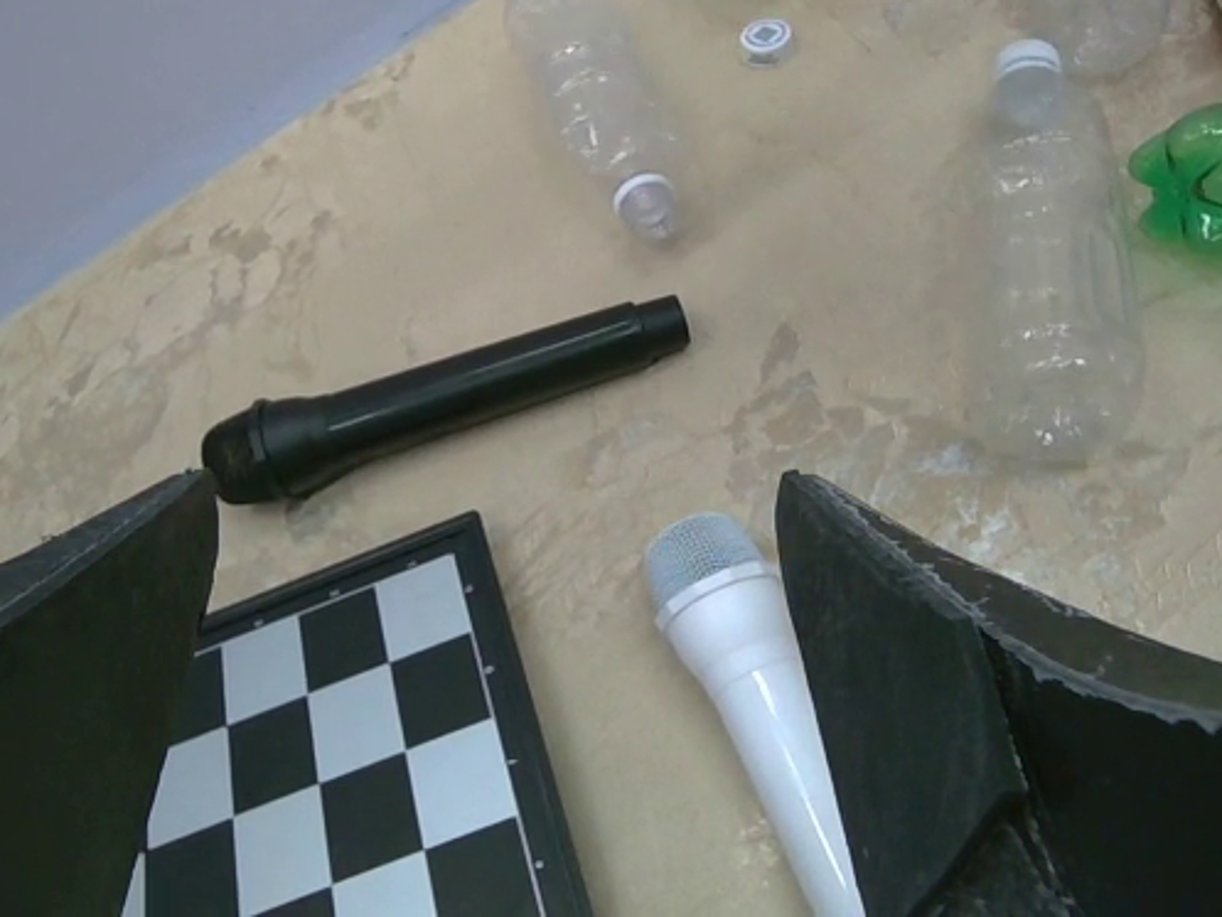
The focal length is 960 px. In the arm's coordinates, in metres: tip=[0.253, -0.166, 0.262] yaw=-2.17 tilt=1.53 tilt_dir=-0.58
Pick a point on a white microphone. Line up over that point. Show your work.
White microphone: pixel (719, 598)
Spot straight below the gripper: (714, 834)
Offset right in the picture ≈ 0.016 m
Offset up in the picture ≈ 0.065 m
Picture right, in the arm's axes = (cos(yaw), sin(yaw)) = (cos(-2.17), sin(-2.17)) = (-0.564, -0.826)
Picture up, in the arm's axes = (-sin(yaw), cos(yaw)) = (0.826, -0.564)
Move = offset right × picture right + offset up × picture up = 0.016 × (-0.564, -0.826) + 0.065 × (0.826, -0.564) = (0.045, -0.050) m
Goal = tip + move = (0.253, -0.166) + (0.045, -0.050) = (0.298, -0.216) m
Distance to move = √(0.045² + (-0.050)²) = 0.067 m
Lined up before the move (within 0.02 m)? 0.067 ≥ 0.02, so no
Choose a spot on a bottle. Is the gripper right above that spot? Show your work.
Bottle: pixel (1058, 350)
Spot straight below the gripper: (714, 834)
Offset right in the picture ≈ 0.166 m
Offset up in the picture ≈ 0.173 m
Picture right, in the arm's axes = (cos(yaw), sin(yaw)) = (cos(-2.17), sin(-2.17)) = (-0.564, -0.826)
Picture up, in the arm's axes = (-sin(yaw), cos(yaw)) = (0.826, -0.564)
Move = offset right × picture right + offset up × picture up = 0.166 × (-0.564, -0.826) + 0.173 × (0.826, -0.564) = (0.049, -0.235) m
Goal = tip + move = (0.253, -0.166) + (0.049, -0.235) = (0.302, -0.401) m
Distance to move = √(0.049² + (-0.235)²) = 0.240 m
Lined up (within 0.02 m)? 0.240 ≥ 0.02, so no
